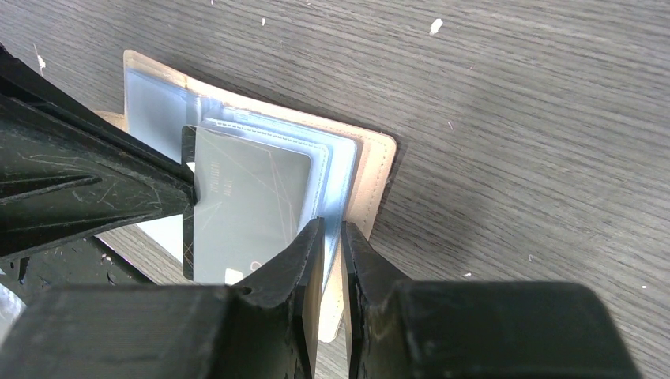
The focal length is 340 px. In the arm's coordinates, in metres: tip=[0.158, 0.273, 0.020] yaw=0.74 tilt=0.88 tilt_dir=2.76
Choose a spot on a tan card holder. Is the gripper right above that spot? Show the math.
Tan card holder: at (375, 144)
Going straight down, the gripper lands at: (332, 228)
Offset right in the picture ≈ 0.019 m
Offset up in the picture ≈ 0.037 m
Picture right, in the arm's axes = (cos(yaw), sin(yaw)) = (cos(0.74), sin(0.74)) = (0.738, 0.674)
Picture up, in the arm's axes = (-sin(yaw), cos(yaw)) = (-0.674, 0.738)
Move = offset right · picture right + offset up · picture up = 0.019 · (0.738, 0.674) + 0.037 · (-0.674, 0.738) = (-0.011, 0.040) m
New position = tip + move = (0.158, 0.273) + (-0.011, 0.040) = (0.147, 0.313) m
Length of the move = √((-0.011)² + 0.040²) = 0.041 m
Lined up (within 0.02 m)? 0.041 ≥ 0.02, so no
